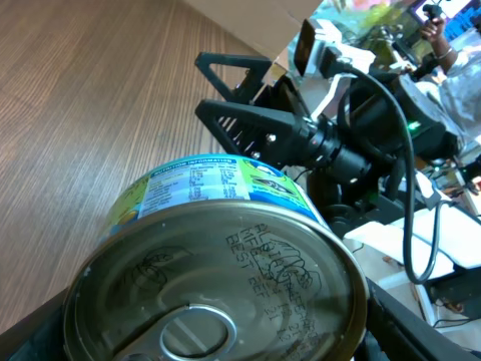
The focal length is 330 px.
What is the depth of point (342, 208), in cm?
37.7
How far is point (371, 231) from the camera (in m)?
0.420
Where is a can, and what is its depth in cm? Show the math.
Pixel: (237, 257)
Edge pixels: (89, 257), (351, 256)
Size in the image = sqrt((351 - 89)**2 + (257 - 256)**2) = 262 px
Physical size ~ 5.8 cm
Distance = focal length * physical size / size in the image = 330 * 5.8 / 262 = 7.3 cm
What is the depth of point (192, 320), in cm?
7.7
